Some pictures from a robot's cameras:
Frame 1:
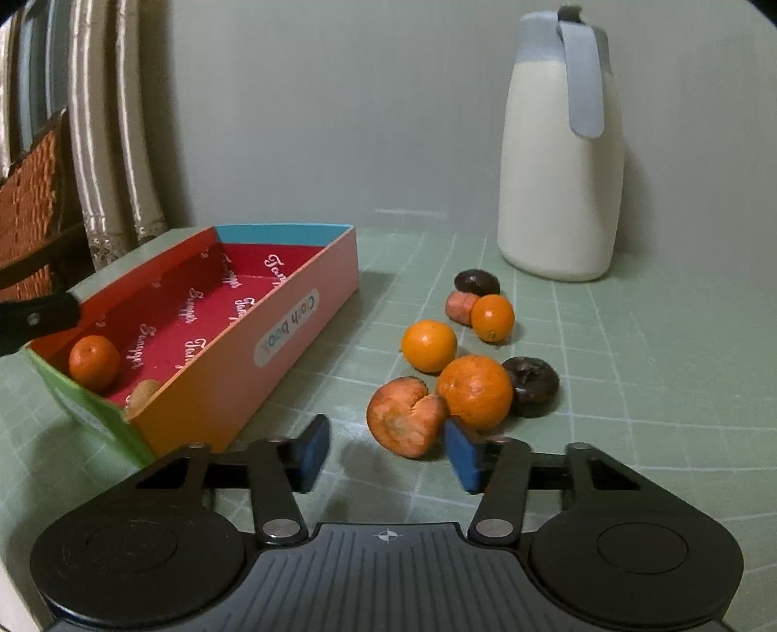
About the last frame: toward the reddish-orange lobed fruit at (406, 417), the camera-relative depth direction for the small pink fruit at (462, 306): closer
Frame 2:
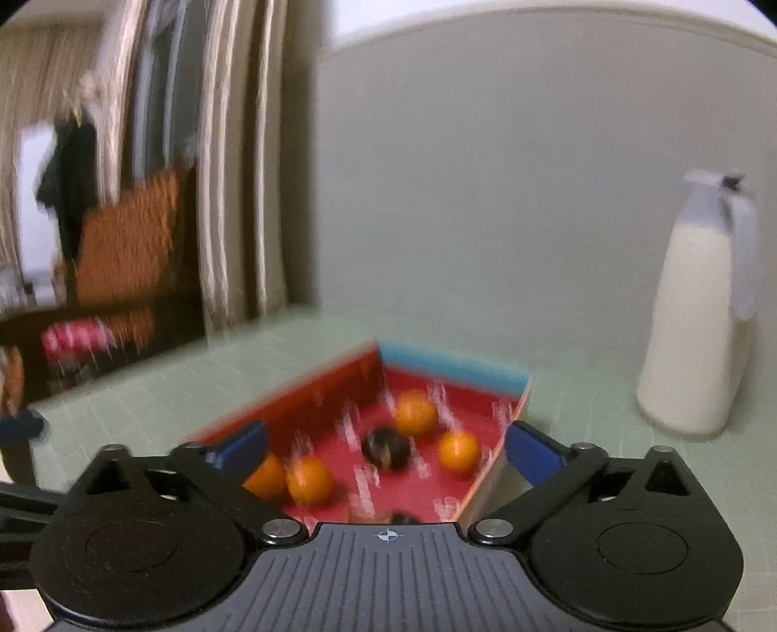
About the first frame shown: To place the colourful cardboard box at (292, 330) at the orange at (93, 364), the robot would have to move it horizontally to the left in the image.
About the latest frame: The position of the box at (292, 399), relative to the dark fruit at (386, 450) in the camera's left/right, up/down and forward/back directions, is 7.7cm left, 3.4cm up and 2.2cm forward.
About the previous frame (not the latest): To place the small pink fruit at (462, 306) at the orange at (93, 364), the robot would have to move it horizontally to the left in the image.
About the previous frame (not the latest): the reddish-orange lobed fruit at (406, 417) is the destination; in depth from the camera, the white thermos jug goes closer
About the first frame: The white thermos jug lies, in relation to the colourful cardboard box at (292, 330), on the right side of it in the image.
